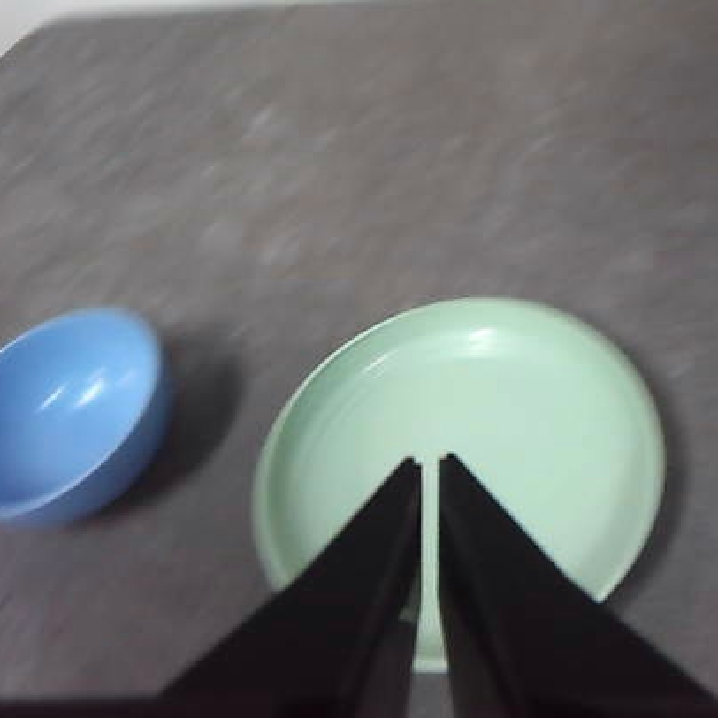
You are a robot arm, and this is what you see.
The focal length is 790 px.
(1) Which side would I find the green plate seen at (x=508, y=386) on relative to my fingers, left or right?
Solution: Right.
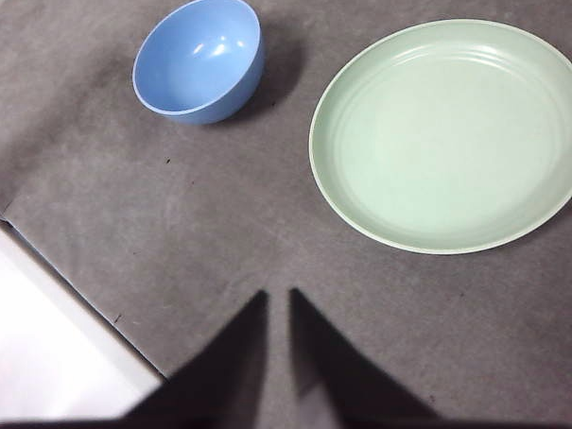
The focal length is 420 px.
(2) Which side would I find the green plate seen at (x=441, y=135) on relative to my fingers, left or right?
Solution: Right.
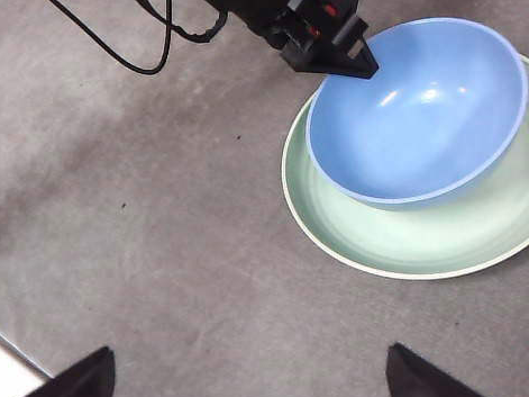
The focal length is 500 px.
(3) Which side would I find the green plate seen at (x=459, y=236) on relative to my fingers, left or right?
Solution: Right.
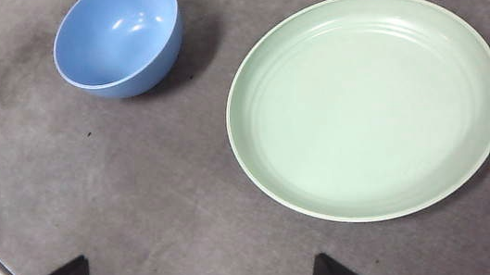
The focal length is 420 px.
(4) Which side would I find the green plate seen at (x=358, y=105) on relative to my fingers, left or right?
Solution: Right.
